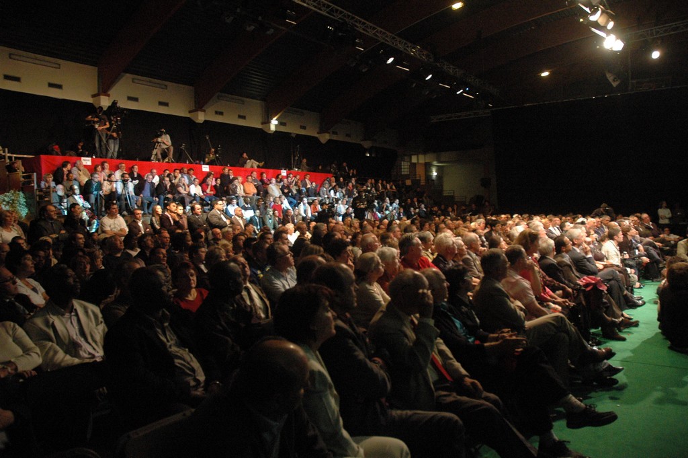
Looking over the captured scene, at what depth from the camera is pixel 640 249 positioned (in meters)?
8.68

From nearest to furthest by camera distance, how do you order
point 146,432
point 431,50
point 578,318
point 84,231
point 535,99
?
point 146,432 < point 578,318 < point 84,231 < point 431,50 < point 535,99

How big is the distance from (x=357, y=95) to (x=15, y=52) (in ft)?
33.8

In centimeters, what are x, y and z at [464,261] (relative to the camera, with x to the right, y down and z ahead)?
(129, 35, 502)

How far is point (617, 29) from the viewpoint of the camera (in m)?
9.60

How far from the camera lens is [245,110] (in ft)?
52.7

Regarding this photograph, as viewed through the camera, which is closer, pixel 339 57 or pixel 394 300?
pixel 394 300

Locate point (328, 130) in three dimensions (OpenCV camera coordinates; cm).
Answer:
(-60, -393, 1864)

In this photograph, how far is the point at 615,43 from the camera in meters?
9.66

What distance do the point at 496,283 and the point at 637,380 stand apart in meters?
1.57

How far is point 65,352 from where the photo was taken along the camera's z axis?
259 cm

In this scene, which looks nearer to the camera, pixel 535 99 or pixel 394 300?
pixel 394 300

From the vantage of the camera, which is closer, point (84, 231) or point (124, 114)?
point (84, 231)

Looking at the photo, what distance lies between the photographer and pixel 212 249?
374 centimetres

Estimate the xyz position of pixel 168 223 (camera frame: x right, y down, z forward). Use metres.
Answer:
(-2.97, -0.09, 7.96)

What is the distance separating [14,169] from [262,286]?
8555 mm

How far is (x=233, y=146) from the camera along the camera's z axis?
15.9m

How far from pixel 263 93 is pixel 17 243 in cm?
1288

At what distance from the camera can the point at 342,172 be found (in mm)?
17750

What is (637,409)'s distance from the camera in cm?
316

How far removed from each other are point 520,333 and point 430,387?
1.14 meters

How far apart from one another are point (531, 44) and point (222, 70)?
392 inches

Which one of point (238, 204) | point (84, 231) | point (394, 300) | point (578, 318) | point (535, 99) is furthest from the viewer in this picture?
point (535, 99)
